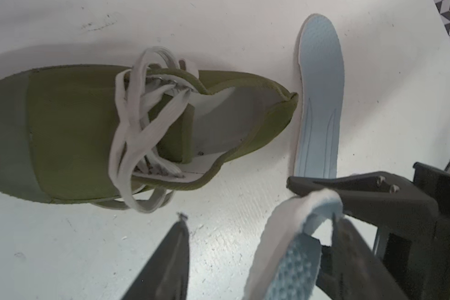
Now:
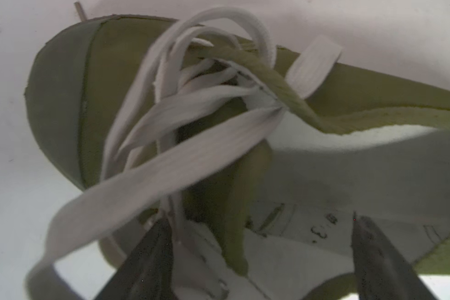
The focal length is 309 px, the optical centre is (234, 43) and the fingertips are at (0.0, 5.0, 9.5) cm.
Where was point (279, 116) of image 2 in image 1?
[188, 93]
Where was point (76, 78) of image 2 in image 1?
[20, 119]
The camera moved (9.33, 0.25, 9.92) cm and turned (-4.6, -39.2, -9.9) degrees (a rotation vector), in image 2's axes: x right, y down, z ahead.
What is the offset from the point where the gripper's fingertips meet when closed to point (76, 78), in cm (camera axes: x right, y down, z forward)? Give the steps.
Same point in image 1: (20, 119)
Lens distortion: small
With the camera's turn undone = (20, 119) rotated by (4.6, 39.2, 9.9) degrees = (253, 67)
Parallax in x = 253 − 76 = 177 px
Pixels from centre = 253 − 234 = 19 px
Depth = (focal length × move right − pixels from centre × move ahead) ÷ parallax = (309 × 9.33 − 19 × 9.92) ÷ 177 = (2882.97 − 188.48) ÷ 177 = 2694.49 ÷ 177 = 15.2 cm
Right of the camera = (x − centre x) × depth ÷ focal length = (76 − 234) × 15.2 ÷ 309 = -7.8 cm
Down from the camera = (y − centre y) × depth ÷ focal length = (78 − 43) × 15.2 ÷ 309 = 1.7 cm
Offset = (right, down, depth) − fingertips = (-7.8, 1.7, 15.2) − (0.0, 5.0, 9.5) = (-7.8, -3.3, 5.7) cm
Between the fingers? no
